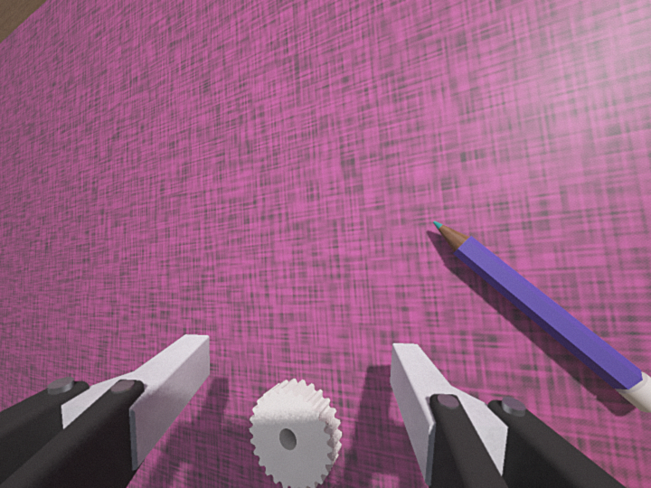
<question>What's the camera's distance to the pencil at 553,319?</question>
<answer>Roughly 3.6 inches from the viewpoint.</answer>
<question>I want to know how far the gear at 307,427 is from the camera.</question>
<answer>Approximately 4.8 inches.</answer>
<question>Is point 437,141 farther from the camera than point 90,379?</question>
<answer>no</answer>
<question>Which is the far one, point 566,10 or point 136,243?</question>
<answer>That's point 136,243.</answer>
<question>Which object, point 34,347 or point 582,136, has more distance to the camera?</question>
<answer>I think point 34,347.</answer>
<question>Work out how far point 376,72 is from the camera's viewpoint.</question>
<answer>Maybe 5.2 inches.</answer>
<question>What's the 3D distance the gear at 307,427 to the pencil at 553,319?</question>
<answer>That's roughly 4.2 inches.</answer>
